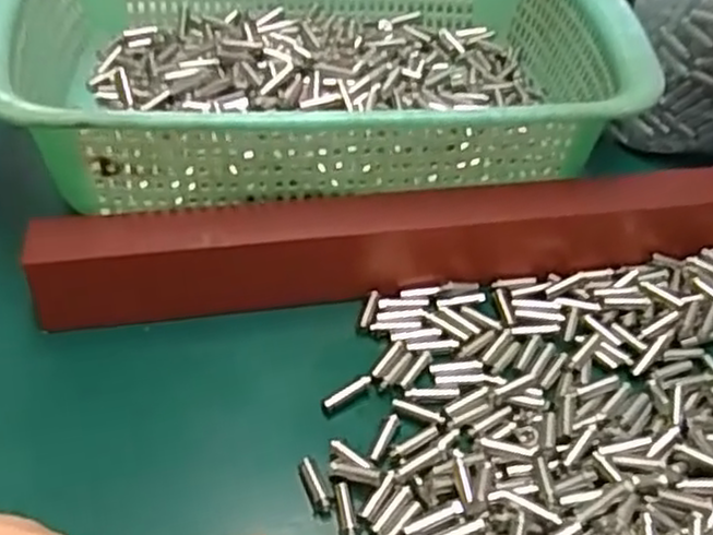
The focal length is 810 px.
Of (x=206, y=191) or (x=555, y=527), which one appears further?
(x=206, y=191)

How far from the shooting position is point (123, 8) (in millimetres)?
486

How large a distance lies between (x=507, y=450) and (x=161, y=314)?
0.15 metres

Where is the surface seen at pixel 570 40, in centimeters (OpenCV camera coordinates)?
(11.5, -12.2, 43.3)

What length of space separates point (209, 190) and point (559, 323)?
16.0cm

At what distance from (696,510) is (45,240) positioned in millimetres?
257

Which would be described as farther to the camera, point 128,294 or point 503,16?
point 503,16

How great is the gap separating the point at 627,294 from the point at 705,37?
0.14 meters

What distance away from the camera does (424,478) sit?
281 mm

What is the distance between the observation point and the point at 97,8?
474mm

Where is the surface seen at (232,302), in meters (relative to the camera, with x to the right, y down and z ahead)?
(-0.052, 0.015, 0.345)

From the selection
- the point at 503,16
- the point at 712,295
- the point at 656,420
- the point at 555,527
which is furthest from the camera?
the point at 503,16

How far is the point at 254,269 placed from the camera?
0.33 meters

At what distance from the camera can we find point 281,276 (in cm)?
34.1

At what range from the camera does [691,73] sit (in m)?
0.40

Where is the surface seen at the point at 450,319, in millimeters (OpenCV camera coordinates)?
(40, 22, 342)

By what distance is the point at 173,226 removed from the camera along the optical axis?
13.19 inches

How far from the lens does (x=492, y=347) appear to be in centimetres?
33.0

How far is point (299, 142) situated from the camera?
1.110 ft

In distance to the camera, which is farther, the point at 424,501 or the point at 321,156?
the point at 321,156

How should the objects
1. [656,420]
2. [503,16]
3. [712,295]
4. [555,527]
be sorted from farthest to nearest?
[503,16]
[712,295]
[656,420]
[555,527]

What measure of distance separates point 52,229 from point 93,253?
23 millimetres

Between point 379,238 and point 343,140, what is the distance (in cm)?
4.4
